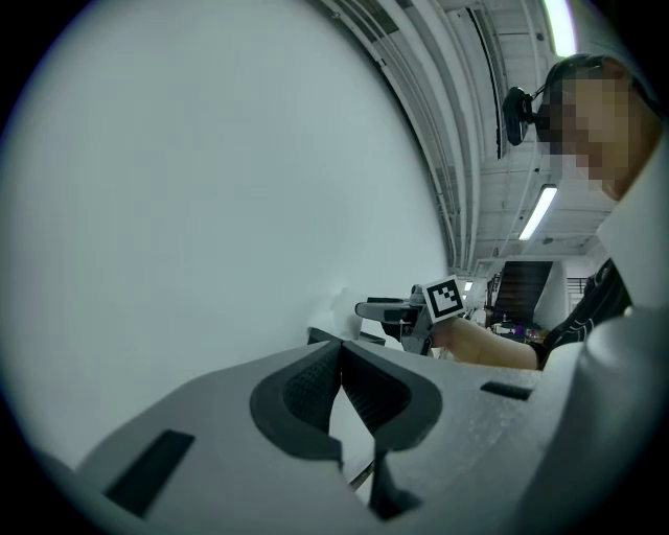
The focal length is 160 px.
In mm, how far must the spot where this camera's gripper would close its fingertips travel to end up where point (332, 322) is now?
252

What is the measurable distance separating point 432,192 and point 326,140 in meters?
1.709

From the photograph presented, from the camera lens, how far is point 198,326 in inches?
6.20

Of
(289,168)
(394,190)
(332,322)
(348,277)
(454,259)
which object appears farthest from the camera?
(454,259)

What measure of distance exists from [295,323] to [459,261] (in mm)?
3966

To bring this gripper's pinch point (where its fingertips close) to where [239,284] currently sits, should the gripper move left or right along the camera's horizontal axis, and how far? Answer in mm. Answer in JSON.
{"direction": "left", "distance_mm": 145}

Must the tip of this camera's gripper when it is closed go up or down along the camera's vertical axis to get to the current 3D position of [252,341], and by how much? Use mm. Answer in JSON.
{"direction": "down", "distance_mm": 63}

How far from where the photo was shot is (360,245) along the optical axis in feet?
1.410

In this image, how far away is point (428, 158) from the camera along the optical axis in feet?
3.556

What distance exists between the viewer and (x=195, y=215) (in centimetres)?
15.5

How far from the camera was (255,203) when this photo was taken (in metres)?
0.216

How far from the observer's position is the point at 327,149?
32.8 centimetres

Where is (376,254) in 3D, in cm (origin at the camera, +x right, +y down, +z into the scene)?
(13.3, -3.8, 50.6)

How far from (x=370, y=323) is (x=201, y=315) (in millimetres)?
452

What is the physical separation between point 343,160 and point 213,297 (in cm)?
41.7

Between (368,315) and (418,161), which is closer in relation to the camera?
(368,315)

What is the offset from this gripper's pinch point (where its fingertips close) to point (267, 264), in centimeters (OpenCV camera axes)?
(-11.6, -5.5, 12.5)

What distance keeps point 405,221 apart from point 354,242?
47.1cm

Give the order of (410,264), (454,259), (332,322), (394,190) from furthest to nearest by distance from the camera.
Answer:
(454,259) > (410,264) > (394,190) > (332,322)

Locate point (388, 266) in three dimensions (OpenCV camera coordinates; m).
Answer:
(0.196, 0.003, 0.579)

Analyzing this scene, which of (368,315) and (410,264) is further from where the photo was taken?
(410,264)

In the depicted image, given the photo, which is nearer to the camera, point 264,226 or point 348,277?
point 264,226

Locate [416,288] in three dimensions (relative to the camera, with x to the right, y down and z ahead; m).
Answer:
(0.159, 0.045, 0.291)

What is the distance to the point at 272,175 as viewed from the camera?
232mm

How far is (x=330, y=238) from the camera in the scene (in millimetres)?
342

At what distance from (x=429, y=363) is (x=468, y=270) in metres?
4.405

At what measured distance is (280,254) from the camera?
0.830ft
